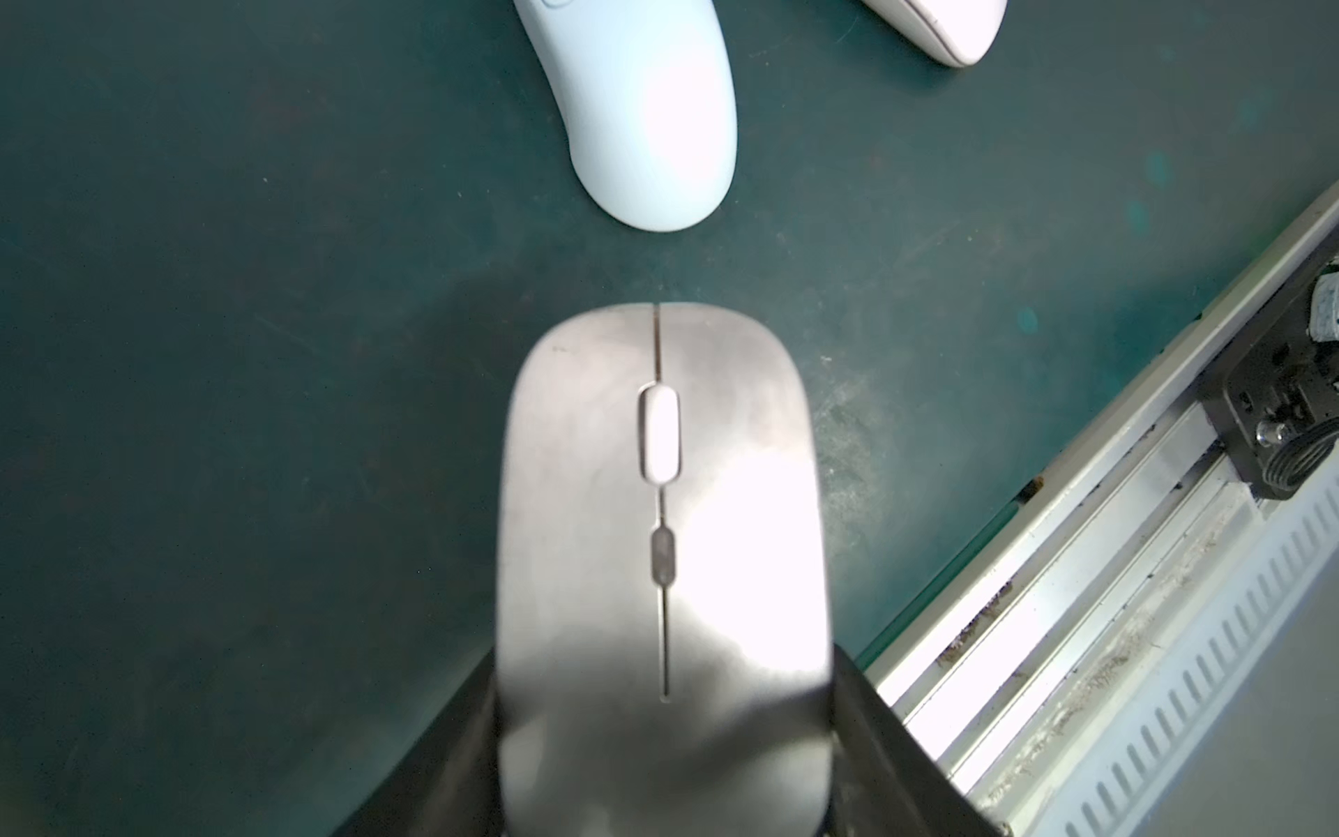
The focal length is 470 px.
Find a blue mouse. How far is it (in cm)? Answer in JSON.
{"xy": [644, 109], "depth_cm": 13.6}
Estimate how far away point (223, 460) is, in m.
0.135
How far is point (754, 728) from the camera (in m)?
0.075
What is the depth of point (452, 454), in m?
0.149
